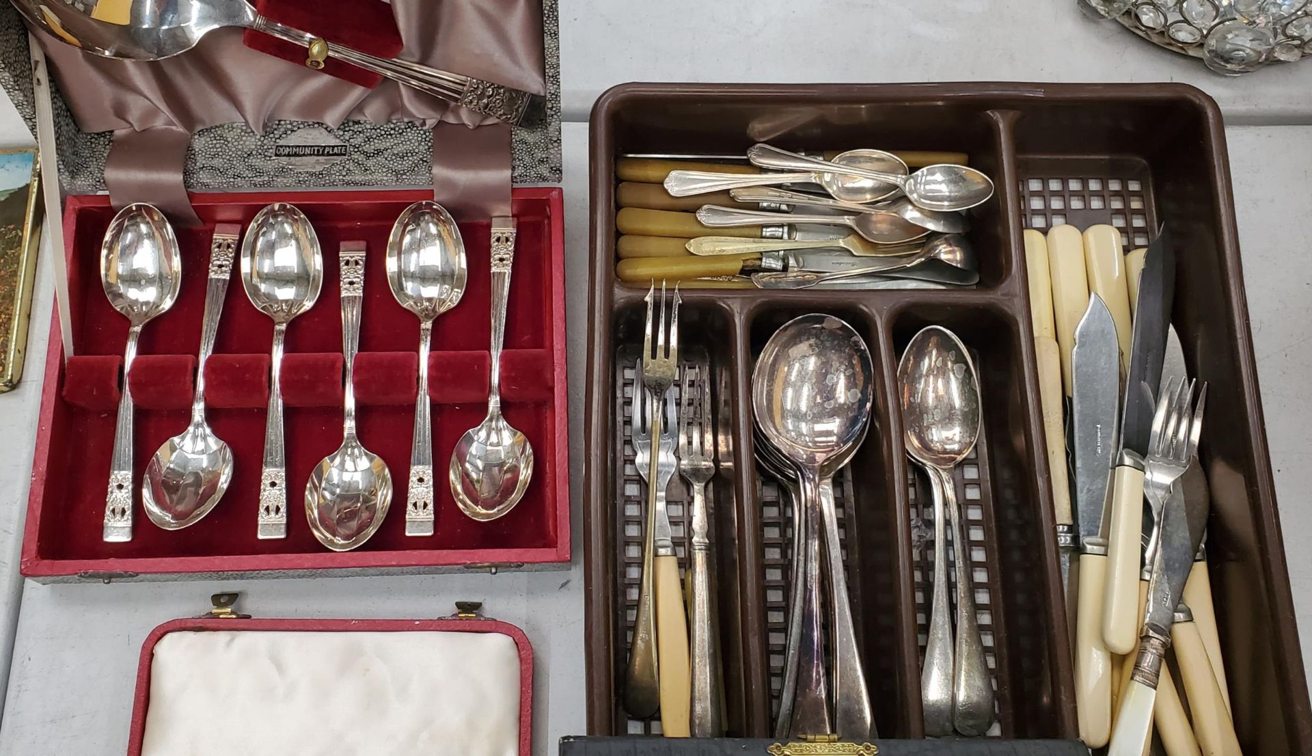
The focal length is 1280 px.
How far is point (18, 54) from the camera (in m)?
0.59
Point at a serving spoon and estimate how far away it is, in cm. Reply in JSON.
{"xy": [819, 443], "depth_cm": 59.9}
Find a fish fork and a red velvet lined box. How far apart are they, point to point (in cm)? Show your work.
Fish fork: at (657, 542), depth ≈ 58.2 cm
Red velvet lined box: at (305, 400), depth ≈ 62.3 cm
Gap in the image plane ≈ 18.3 cm
Depth gap = 62.3 − 58.2 = 4.1 cm
Straight-line distance = √(gap in the image plane² + depth gap²) = √(18.3² + 4.1²) = 18.8 cm
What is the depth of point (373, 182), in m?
0.66
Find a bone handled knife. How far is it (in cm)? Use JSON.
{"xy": [1090, 507], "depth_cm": 58.7}
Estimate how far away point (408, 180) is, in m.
0.66
